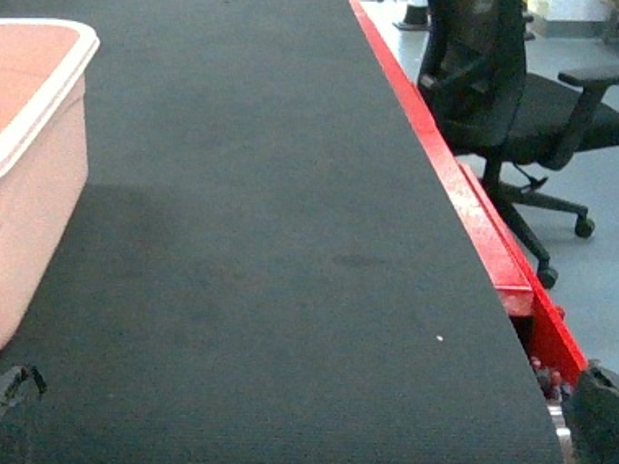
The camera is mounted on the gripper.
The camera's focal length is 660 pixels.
For my depth test, please say which of point (268, 391) and point (443, 90) is the farther object. Answer in a sentence.
Answer: Point (443, 90) is further away.
How far away from the viewer does point (588, 433) sit? Answer in a sentence.
Answer: It's 3.9 inches away.
Check the photo: how much farther is point (472, 294) than point (268, 388)? Tell me briefly.
Answer: Just about 3.7 inches.
How far from the camera would you say point (271, 80) is? Answer in a sentence.
Answer: It's 36.3 inches away.
Compute the depth of point (227, 126) in camera coordinates. Answer in a sentence.
Answer: The depth is 30.4 inches.
How far is point (443, 90) from point (227, 126)? Tell me briefly.
Answer: Estimated: 46.1 inches.
